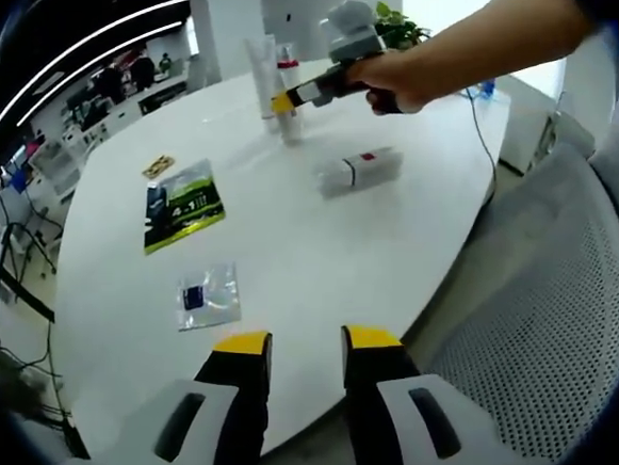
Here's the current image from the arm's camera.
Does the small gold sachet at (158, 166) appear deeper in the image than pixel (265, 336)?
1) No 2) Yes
2
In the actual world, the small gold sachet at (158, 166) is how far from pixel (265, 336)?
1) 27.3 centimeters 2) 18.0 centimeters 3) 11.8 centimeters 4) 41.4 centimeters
4
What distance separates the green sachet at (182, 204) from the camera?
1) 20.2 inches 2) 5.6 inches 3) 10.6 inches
3
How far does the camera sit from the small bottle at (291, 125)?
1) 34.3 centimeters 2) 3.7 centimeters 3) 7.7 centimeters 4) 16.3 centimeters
1
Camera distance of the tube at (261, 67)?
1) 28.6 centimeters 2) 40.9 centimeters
1
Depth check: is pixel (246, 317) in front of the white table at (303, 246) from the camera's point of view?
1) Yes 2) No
1
